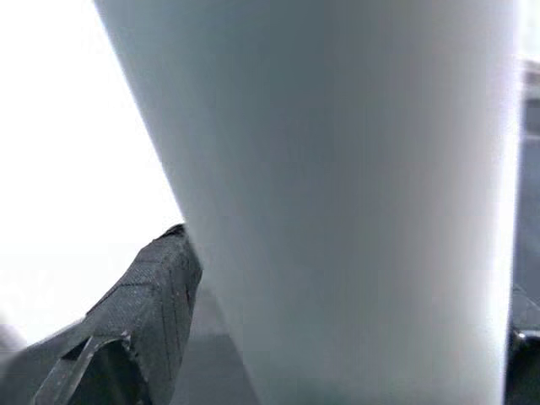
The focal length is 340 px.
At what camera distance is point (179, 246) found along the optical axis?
78mm

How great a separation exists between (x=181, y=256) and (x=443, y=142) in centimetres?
5.7

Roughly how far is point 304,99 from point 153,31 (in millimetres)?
20

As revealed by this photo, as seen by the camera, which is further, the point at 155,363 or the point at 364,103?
the point at 155,363

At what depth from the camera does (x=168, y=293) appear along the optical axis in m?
0.07

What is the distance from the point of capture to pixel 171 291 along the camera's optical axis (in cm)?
7.1

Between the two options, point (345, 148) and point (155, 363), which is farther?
point (155, 363)

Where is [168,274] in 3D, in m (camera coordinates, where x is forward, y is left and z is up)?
(0.070, 0.021, -0.016)

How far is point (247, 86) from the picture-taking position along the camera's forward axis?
4.2cm

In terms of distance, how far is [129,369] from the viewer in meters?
0.06

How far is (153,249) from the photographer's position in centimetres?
7.8

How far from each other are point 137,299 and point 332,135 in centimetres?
4.8

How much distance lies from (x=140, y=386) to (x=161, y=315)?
0.043 ft

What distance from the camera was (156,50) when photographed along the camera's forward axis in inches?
1.65

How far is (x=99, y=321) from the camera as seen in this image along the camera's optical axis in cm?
5.9

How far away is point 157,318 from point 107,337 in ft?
0.03

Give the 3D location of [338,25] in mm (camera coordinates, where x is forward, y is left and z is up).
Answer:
(37, -8, 19)

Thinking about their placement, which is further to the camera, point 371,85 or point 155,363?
point 155,363

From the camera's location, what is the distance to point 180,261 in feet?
0.25

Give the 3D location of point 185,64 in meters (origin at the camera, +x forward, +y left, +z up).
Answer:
(0.043, 0.011, 0.017)

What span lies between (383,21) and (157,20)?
2.6cm
